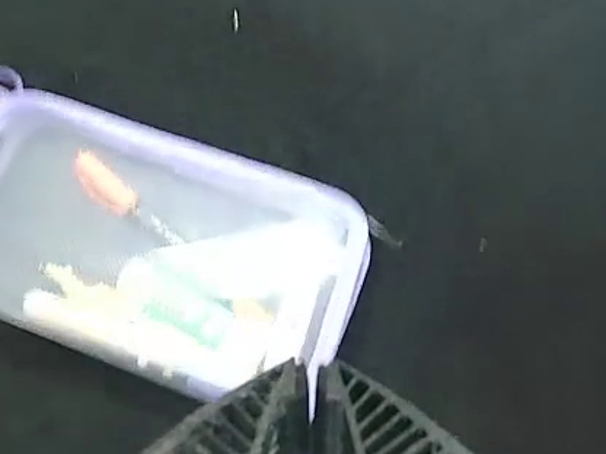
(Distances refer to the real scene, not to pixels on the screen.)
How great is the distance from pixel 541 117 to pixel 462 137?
0.181 ft

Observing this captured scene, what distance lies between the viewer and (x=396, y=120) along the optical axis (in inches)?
16.23

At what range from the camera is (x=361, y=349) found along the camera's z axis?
0.350m

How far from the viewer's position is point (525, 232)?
0.383m

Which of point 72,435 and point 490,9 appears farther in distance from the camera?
point 490,9

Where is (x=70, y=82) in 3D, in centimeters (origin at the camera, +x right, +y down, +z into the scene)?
(-13.8, -8.6, 41.4)

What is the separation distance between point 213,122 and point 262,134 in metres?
0.030

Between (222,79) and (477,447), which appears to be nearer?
(477,447)

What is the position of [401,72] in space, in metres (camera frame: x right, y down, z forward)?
(0.063, -0.099, 0.427)

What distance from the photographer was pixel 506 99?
42.2 cm

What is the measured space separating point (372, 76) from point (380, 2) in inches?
2.38

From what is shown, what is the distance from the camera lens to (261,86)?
418 millimetres

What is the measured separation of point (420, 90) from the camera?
42.2 cm

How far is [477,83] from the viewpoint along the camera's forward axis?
0.426 m

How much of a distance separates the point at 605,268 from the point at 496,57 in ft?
0.513

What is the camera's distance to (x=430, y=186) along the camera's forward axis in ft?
1.290

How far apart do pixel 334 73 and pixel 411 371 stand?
19.5 cm

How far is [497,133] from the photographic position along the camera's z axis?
41.1 cm

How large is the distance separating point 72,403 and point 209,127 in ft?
0.570

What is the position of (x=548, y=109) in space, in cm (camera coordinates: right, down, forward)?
(15.7, -7.5, 42.0)
